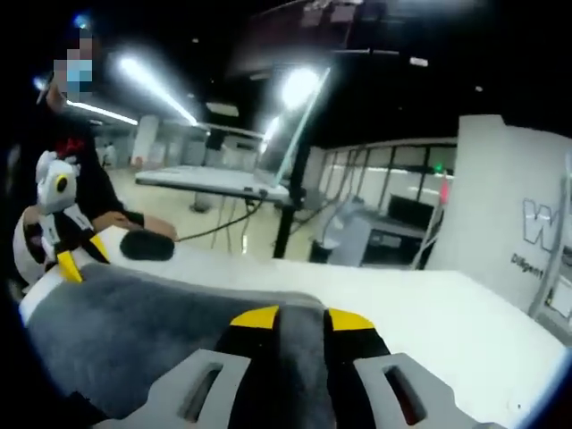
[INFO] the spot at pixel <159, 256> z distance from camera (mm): 224
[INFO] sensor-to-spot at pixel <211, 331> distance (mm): 145
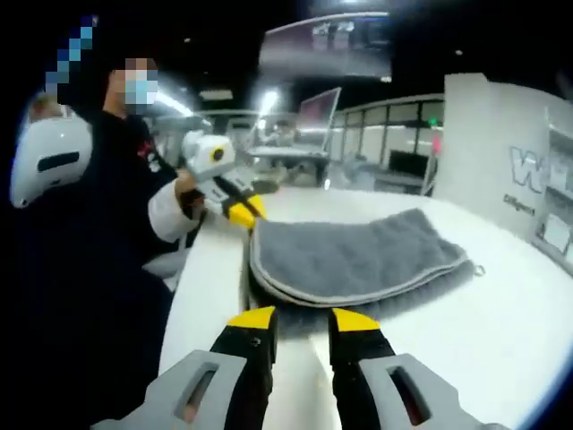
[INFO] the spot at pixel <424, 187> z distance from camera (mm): 2332
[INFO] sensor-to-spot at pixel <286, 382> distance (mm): 96
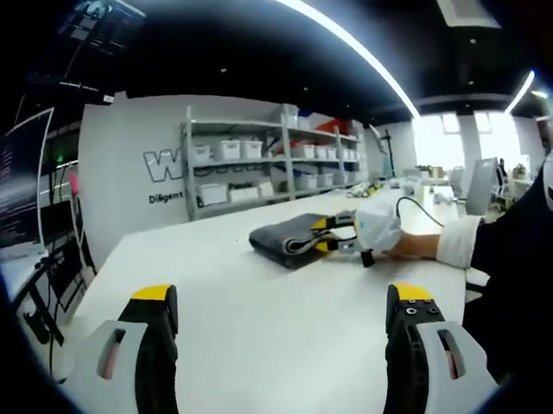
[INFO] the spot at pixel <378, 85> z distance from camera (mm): 2805
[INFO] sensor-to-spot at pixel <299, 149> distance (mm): 3198
